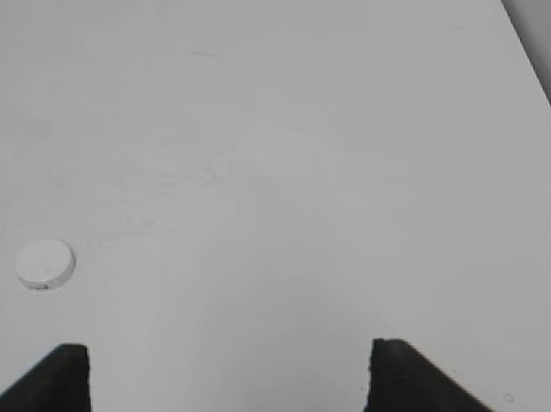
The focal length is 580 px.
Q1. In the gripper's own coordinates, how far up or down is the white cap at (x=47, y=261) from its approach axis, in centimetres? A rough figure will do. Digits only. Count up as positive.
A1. -9

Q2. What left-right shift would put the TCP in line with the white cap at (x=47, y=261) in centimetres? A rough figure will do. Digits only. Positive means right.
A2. -12

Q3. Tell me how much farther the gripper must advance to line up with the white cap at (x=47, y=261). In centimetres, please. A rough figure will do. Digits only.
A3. 28

